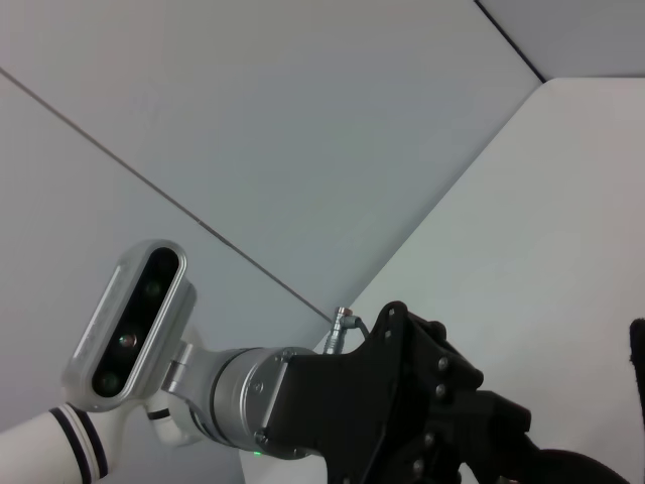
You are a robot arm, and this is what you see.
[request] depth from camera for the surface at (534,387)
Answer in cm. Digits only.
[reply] 46.6
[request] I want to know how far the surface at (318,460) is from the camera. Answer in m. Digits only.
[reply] 0.627
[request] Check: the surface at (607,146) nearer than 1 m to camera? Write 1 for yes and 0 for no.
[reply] 1
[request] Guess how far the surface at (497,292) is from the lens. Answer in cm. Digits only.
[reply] 56.8
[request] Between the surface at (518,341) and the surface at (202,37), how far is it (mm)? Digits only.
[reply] 438
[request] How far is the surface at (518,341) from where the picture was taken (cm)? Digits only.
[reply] 51.0
